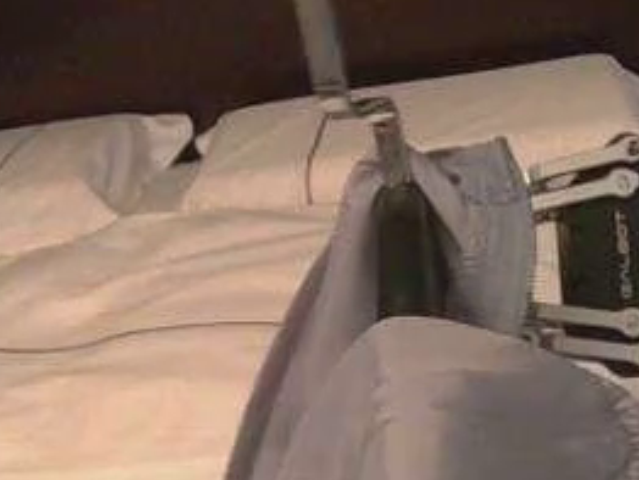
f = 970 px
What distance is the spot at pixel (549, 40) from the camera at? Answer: It's 1.70 meters away.
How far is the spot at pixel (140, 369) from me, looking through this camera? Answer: The camera is 0.95 meters from the spot at pixel (140, 369).
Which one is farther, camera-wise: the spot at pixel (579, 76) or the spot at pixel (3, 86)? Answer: The spot at pixel (3, 86) is farther.
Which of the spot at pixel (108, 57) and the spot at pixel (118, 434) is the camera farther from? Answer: My answer is the spot at pixel (108, 57).
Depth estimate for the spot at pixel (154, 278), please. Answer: Roughly 1.11 meters from the viewpoint.
